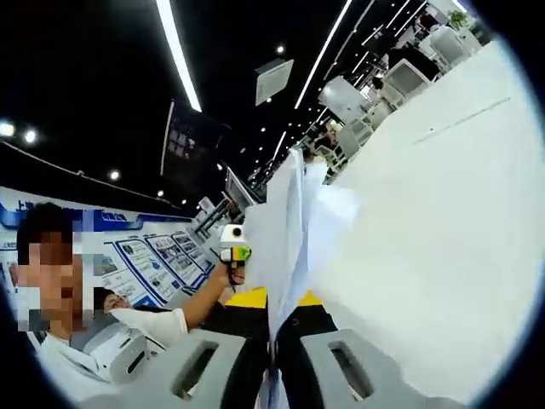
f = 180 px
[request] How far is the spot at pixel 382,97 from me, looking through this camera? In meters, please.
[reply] 2.509 m
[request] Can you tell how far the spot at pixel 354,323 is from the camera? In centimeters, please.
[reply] 12.7 cm
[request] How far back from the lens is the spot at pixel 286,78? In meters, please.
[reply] 3.090 m
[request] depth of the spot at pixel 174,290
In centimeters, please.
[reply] 193.5 cm
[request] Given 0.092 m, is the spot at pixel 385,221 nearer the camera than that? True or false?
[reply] false
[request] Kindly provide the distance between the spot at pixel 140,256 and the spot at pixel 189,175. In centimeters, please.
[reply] 174.4 cm
